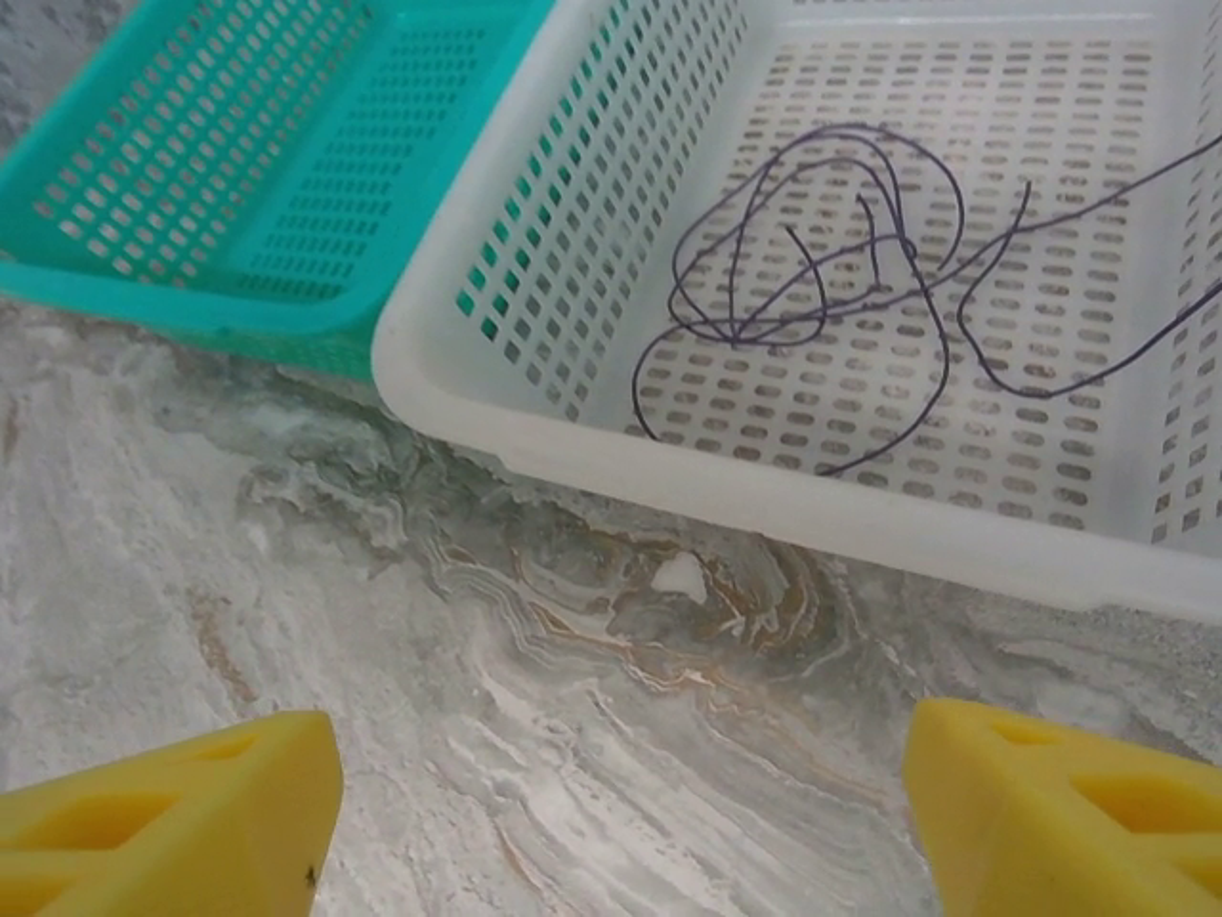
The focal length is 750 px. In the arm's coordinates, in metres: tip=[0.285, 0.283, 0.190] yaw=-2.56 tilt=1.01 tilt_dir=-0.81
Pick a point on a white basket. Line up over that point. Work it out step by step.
White basket: pixel (573, 430)
Spot straight below the gripper: (776, 838)
Error right in the picture ≈ -0.029 m
Error up in the picture ≈ 0.089 m
Picture right, in the arm's axes = (cos(yaw), sin(yaw)) = (cos(-2.56), sin(-2.56)) = (-0.836, -0.549)
Picture up, in the arm's axes = (-sin(yaw), cos(yaw)) = (0.549, -0.836)
Move = error right × picture right + error up × picture up = -0.029 × (-0.836, -0.549) + 0.089 × (0.549, -0.836) = (0.073, -0.058) m
Target = tip + move = (0.285, 0.283) + (0.073, -0.058) = (0.358, 0.225) m
Length of the move = √(0.073² + (-0.058)²) = 0.093 m
Lined up already (within 0.02 m)? 0.093 ≥ 0.02, so no
